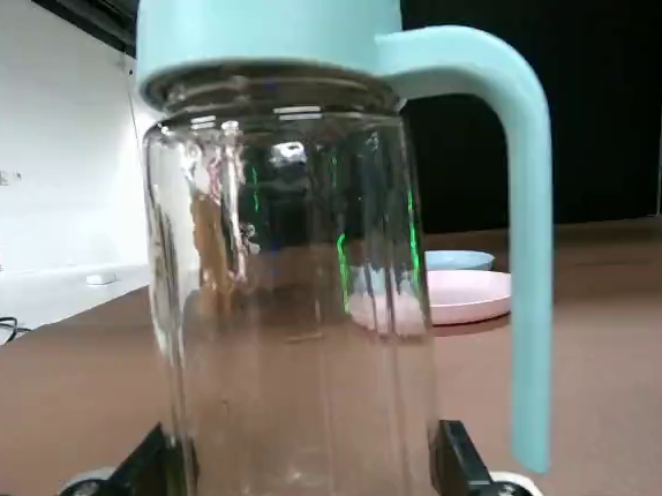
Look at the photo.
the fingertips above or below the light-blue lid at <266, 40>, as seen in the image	below
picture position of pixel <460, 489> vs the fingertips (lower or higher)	lower
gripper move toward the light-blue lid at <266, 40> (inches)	left: 0.2, up: 4.3, back: 2.0
